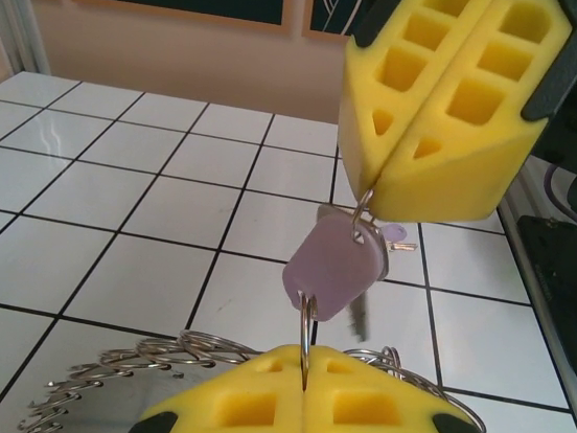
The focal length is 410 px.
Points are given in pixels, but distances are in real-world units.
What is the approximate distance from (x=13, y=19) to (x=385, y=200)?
752 mm

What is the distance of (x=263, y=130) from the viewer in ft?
1.90

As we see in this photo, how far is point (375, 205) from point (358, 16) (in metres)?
0.56

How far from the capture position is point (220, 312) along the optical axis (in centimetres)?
34.2

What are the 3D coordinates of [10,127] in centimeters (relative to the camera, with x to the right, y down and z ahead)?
(-34.7, -11.2, 52.1)

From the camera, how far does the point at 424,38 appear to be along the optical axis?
10.3cm

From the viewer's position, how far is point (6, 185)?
0.44m

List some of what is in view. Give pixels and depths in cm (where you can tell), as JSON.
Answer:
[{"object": "pale purple key", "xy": [332, 267], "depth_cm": 10.8}, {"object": "keyring", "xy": [304, 327]}]

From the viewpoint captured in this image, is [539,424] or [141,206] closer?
[539,424]

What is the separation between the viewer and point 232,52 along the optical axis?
62.8 centimetres

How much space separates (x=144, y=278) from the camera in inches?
14.21

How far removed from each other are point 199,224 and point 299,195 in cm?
12.0

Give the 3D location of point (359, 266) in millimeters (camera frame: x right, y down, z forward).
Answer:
(18, 13, 104)

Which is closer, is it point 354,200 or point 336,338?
point 336,338

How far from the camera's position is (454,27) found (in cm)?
9.8

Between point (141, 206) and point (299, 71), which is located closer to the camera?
point (141, 206)

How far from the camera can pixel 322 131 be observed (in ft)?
1.95

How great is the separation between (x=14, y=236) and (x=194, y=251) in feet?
0.54
